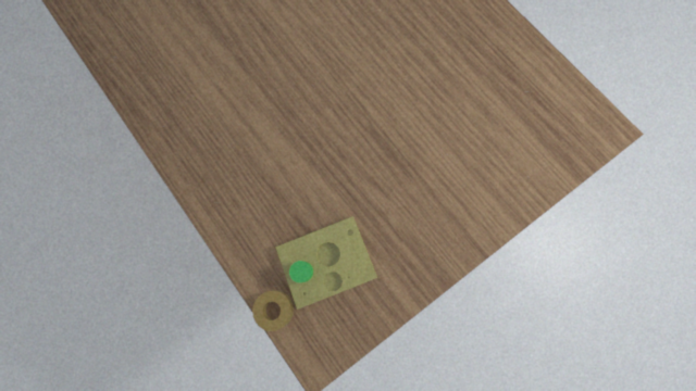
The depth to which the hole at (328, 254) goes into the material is 1.2 centimeters.
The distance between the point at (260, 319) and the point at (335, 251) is 17.6 centimeters.
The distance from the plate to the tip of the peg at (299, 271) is 2.7 centimeters.
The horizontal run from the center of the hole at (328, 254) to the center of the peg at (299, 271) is 5.4 centimeters.
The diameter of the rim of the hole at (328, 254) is 4.3 centimeters.
